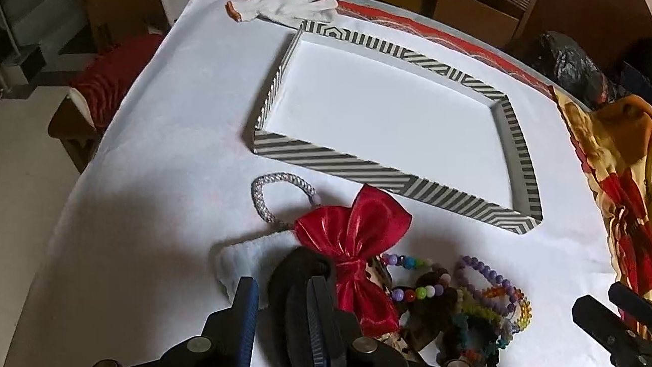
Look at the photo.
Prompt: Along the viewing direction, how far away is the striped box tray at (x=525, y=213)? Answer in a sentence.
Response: The image puts the striped box tray at (x=525, y=213) at a depth of 28.7 centimeters.

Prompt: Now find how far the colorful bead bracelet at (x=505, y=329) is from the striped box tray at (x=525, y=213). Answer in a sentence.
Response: A string stretched from the striped box tray at (x=525, y=213) to the colorful bead bracelet at (x=505, y=329) would measure 14.7 centimeters.

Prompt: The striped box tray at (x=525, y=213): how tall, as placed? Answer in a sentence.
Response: The striped box tray at (x=525, y=213) rises 3.4 centimeters from the tabletop.

